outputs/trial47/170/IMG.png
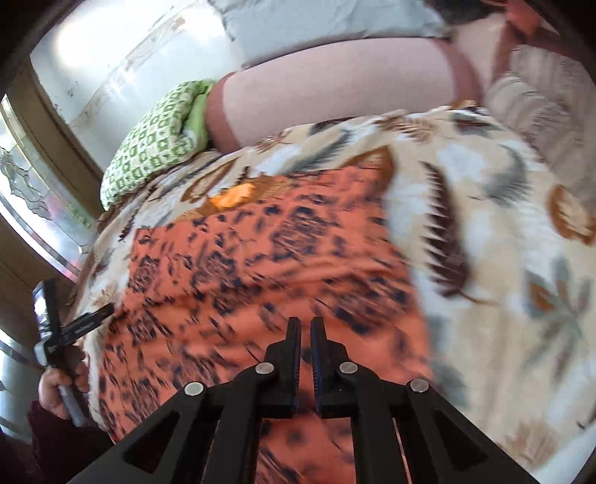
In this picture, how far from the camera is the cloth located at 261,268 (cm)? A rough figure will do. The distance from the camera to the cloth located at 261,268 is 28 cm.
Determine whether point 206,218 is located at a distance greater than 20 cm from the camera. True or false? True.
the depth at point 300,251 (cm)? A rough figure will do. The camera sees point 300,251 at a depth of 27 cm.
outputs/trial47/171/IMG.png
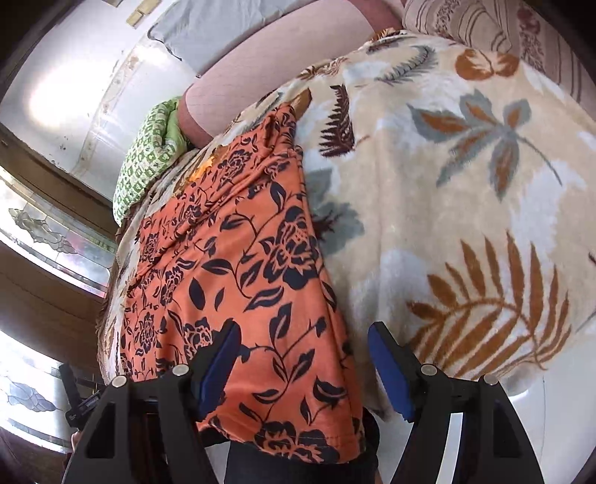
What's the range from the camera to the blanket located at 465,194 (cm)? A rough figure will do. Measured from the camera, the blanket located at 465,194 is 13 cm away.
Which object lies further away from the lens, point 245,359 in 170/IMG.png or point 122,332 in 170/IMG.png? Of point 245,359 in 170/IMG.png and point 122,332 in 170/IMG.png, the more remote from the camera is point 122,332 in 170/IMG.png.
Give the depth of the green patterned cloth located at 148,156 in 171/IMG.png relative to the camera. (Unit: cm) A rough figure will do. The depth of the green patterned cloth located at 148,156 in 171/IMG.png is 60 cm.
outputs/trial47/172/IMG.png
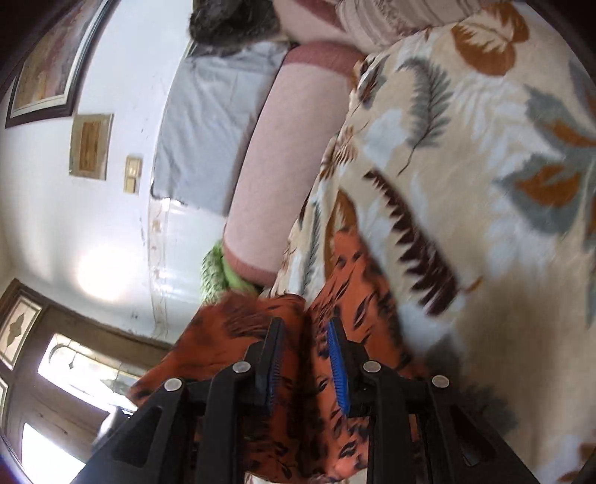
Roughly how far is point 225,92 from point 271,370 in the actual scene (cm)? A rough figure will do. The distance of point 225,92 from point 271,370 is about 78 cm.
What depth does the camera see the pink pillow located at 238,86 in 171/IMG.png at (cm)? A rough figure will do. The z-distance from the camera to the pink pillow located at 238,86 in 171/IMG.png is 52 cm.
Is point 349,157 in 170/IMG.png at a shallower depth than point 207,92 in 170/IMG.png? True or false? True.
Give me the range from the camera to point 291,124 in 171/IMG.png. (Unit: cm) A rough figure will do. The distance between the lens and point 291,124 in 171/IMG.png is 31 cm.
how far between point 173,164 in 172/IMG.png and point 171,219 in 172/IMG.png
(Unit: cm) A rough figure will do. The distance from point 173,164 in 172/IMG.png to point 171,219 in 172/IMG.png is 31 cm.
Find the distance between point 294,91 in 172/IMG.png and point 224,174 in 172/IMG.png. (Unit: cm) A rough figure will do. The Euclidean distance from point 294,91 in 172/IMG.png to point 224,174 in 172/IMG.png measures 36 cm.
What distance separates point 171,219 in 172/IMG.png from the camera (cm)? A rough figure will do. Seen from the camera, point 171,219 in 172/IMG.png lies at a depth of 91 cm.
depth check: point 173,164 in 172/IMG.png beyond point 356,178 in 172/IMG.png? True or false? True.
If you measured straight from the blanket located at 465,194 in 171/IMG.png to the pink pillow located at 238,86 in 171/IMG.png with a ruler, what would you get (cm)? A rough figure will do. The pink pillow located at 238,86 in 171/IMG.png lies at a distance from the blanket located at 465,194 in 171/IMG.png of about 69 cm.
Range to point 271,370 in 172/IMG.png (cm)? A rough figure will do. The distance between the lens and point 271,370 in 172/IMG.png is 8 cm.
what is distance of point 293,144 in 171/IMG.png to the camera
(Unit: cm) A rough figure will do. Point 293,144 in 171/IMG.png sits 30 cm from the camera.
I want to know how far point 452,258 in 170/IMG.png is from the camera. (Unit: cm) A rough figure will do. The range from the camera to point 452,258 in 170/IMG.png is 22 cm.
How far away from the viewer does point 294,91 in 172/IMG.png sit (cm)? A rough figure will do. The camera sees point 294,91 in 172/IMG.png at a depth of 49 cm.
